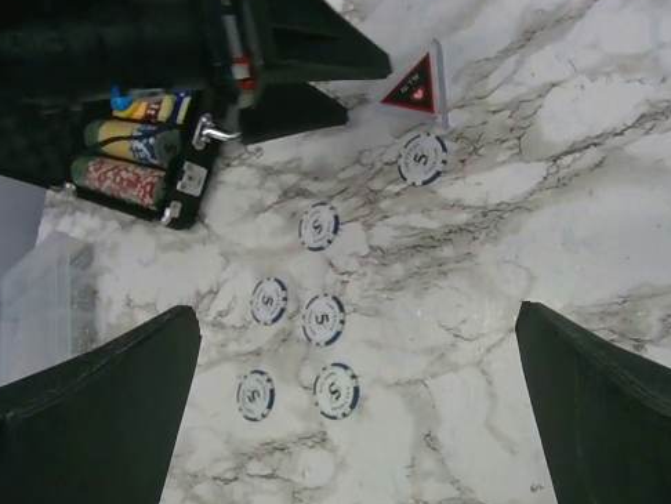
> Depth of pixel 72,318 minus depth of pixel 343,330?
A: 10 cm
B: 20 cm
B
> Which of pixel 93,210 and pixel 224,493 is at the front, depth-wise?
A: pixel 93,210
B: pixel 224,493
B
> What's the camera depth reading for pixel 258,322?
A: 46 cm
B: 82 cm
A
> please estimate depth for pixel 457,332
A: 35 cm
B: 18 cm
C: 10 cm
A
